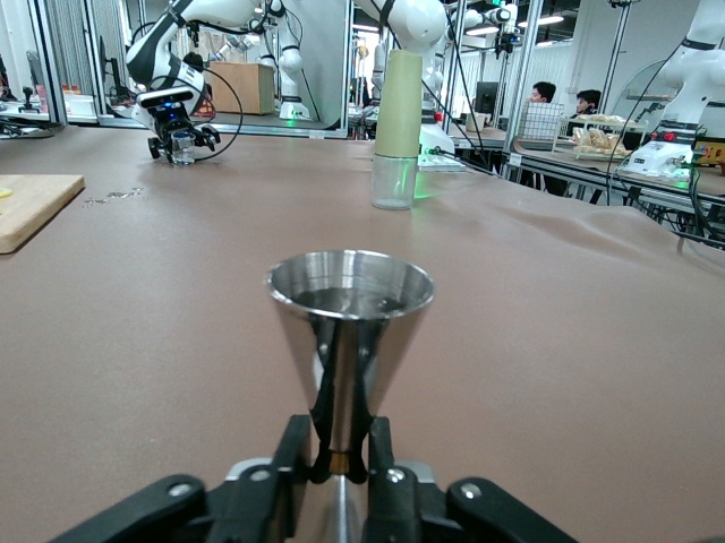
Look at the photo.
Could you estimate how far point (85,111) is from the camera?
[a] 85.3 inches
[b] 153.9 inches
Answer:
[a] 85.3 inches
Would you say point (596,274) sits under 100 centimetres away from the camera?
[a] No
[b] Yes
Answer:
[b] Yes
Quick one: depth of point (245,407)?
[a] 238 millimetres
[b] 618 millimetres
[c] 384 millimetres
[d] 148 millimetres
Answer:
[a] 238 millimetres
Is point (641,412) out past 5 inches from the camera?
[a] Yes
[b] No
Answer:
[a] Yes
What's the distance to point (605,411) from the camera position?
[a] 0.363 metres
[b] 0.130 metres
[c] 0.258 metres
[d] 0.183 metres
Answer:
[c] 0.258 metres
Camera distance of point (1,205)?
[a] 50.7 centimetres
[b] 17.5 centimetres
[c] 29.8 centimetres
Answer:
[a] 50.7 centimetres
